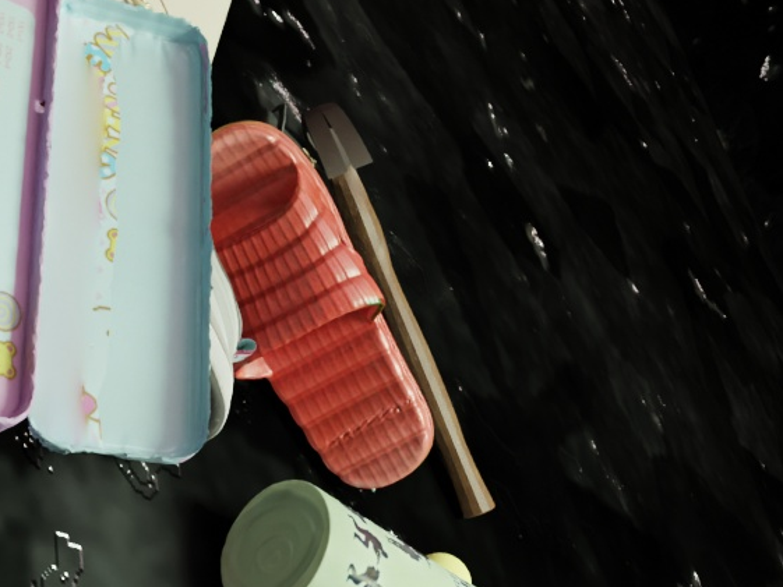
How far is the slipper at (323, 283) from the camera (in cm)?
77.1
